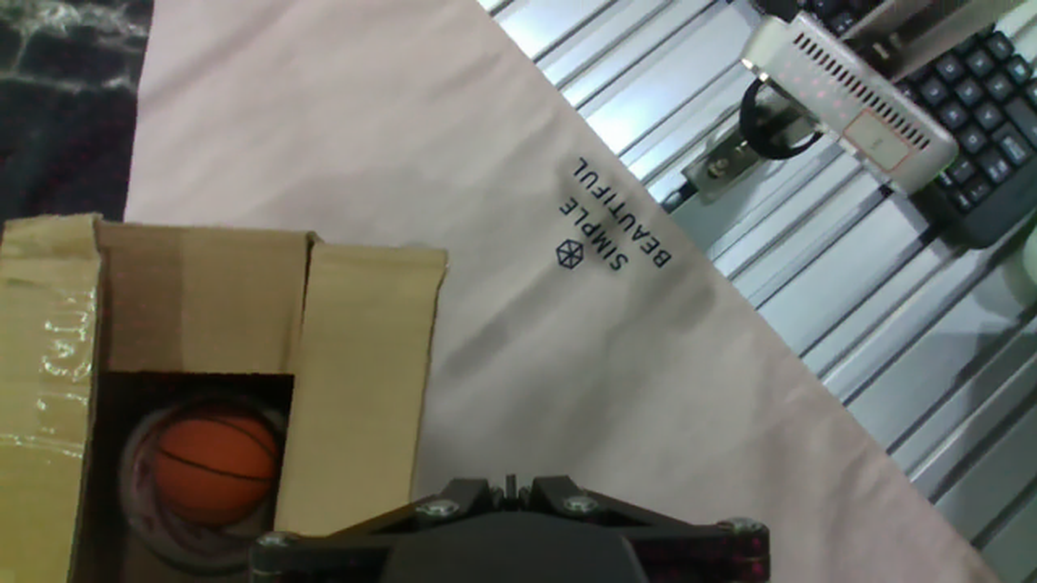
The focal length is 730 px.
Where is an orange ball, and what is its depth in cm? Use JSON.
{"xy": [217, 454], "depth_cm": 35.2}
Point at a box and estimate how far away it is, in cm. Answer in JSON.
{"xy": [153, 313], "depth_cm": 28.3}
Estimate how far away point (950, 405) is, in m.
0.459
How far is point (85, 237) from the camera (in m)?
0.255
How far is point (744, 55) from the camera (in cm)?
28.1
